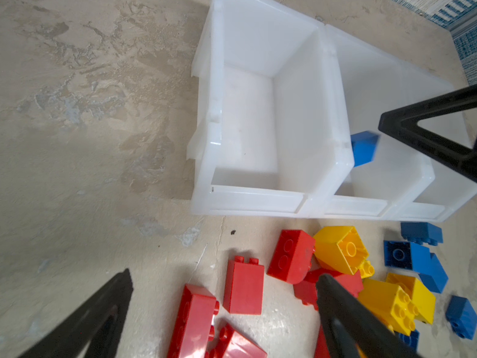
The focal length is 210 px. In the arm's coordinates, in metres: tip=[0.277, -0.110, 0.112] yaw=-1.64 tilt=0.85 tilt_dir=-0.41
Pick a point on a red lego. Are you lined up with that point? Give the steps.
Red lego: pixel (244, 281)
Where the gripper would land if lowered vertically: (183, 266)
Gap right in the picture ≈ 0.052 m
Gap up in the picture ≈ -0.012 m
Picture right, in the arm's axes = (cos(yaw), sin(yaw)) = (cos(-1.64), sin(-1.64)) = (-0.069, -0.998)
Picture up, in the arm's axes = (-sin(yaw), cos(yaw)) = (0.998, -0.069)
Move = gap right × picture right + gap up × picture up = 0.052 × (-0.069, -0.998) + (-0.012) × (0.998, -0.069) = (-0.016, -0.051) m
New position = tip + move = (0.277, -0.110) + (-0.016, -0.051) = (0.261, -0.161) m
Length of the move = √((-0.016)² + (-0.051)²) = 0.053 m
Lined up (within 0.02 m)? 0.053 ≥ 0.02, so no
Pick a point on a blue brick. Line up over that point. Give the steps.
Blue brick: pixel (461, 315)
Where the gripper would land if lowered vertically: (183, 266)
Gap right in the picture ≈ 0.382 m
Gap up in the picture ≈ -0.072 m
Picture right, in the arm's axes = (cos(yaw), sin(yaw)) = (cos(-1.64), sin(-1.64)) = (-0.069, -0.998)
Picture up, in the arm's axes = (-sin(yaw), cos(yaw)) = (0.998, -0.069)
Move = gap right × picture right + gap up × picture up = 0.382 × (-0.069, -0.998) + (-0.072) × (0.998, -0.069) = (-0.098, -0.376) m
New position = tip + move = (0.277, -0.110) + (-0.098, -0.376) = (0.179, -0.486) m
Length of the move = √((-0.098)² + (-0.376)²) = 0.389 m
Lined up to begin with (within 0.02 m)? 0.389 ≥ 0.02, so no
